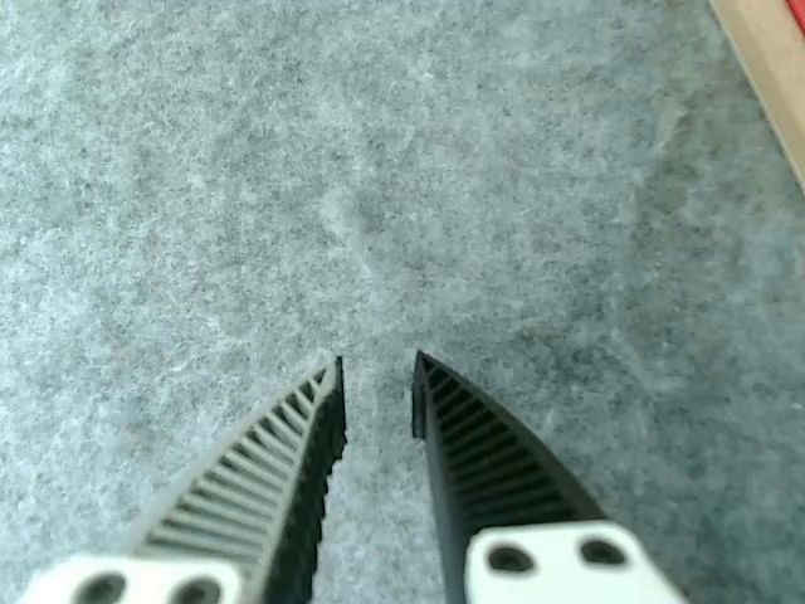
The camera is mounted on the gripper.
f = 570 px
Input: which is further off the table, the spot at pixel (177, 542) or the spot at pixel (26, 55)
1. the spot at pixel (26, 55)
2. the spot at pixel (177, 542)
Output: 2.
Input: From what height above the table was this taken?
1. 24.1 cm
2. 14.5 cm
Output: 2.
